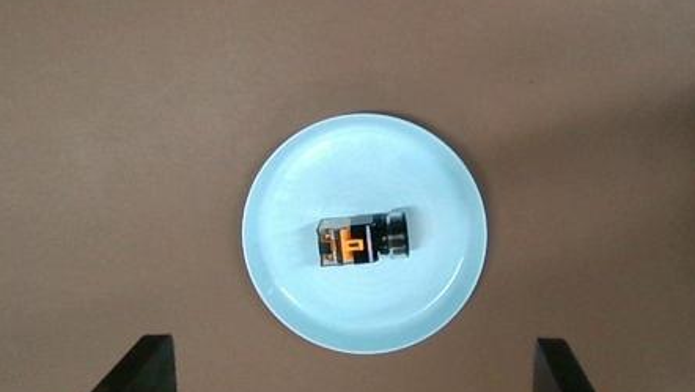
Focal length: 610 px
Prompt: Gripper aimed at the plate located at (356, 158), within 0.016 meters?
Response: No

Prompt: Along the gripper's forward direction, how far do the fingertips have left to the switch located at (362, 240)?
Response: About 0.277 meters

Prompt: What distance is the plate located at (356, 158) from the camera at?
Response: About 0.466 meters

